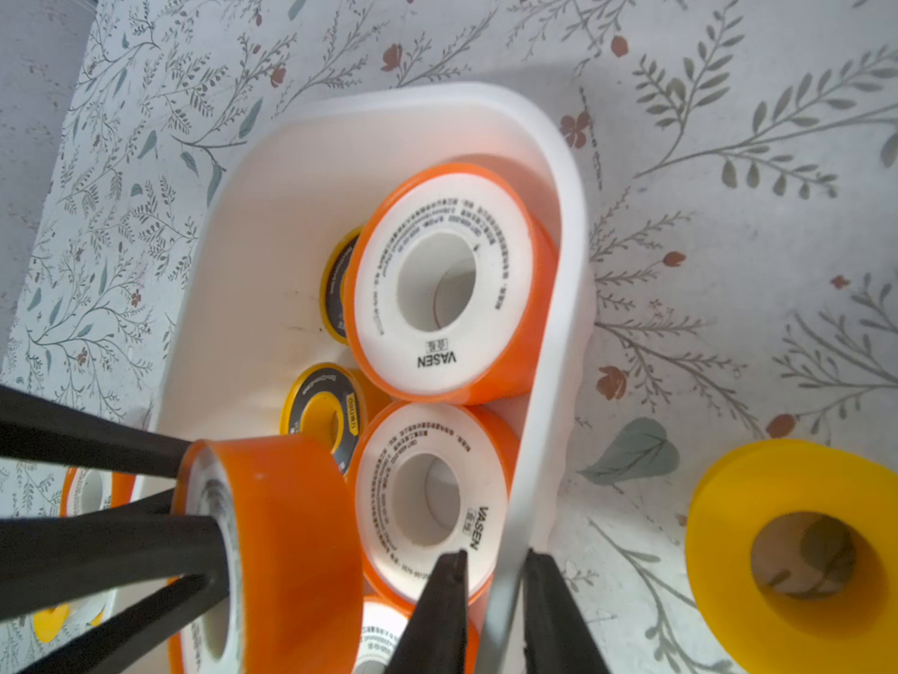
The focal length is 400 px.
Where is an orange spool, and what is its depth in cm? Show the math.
Location: (448, 344)
Opposite edges: (424, 401), (472, 165)
Size in pixels = sqrt((472 - 424)^2 + (401 - 165)^2) = 241 px
Real size ≈ 7.1 cm
Depth = focal length * real size / size in pixels = 400 * 7.1 / 241 = 11.8 cm
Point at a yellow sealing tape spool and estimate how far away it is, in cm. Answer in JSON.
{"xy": [878, 650], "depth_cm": 9.1}
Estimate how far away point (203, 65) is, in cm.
33.1
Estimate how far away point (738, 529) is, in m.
0.10
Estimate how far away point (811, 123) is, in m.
0.13
